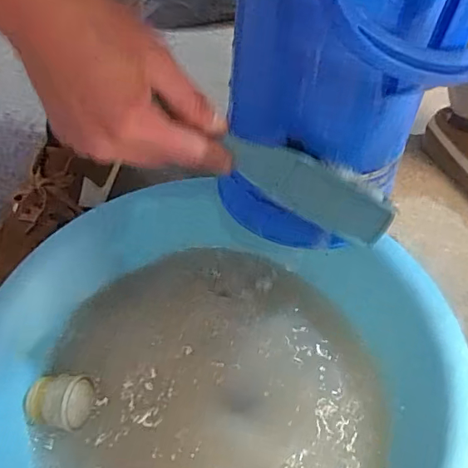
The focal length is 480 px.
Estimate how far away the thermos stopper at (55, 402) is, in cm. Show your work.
Edge pixels: (24, 402), (94, 402)
True span ≈ 5.5 cm
Span in the image = 94 − 24 = 70 px
Distance from the camera = focal length × true span / span in the image = 480 × 5.5 / 70 = 37.7 cm
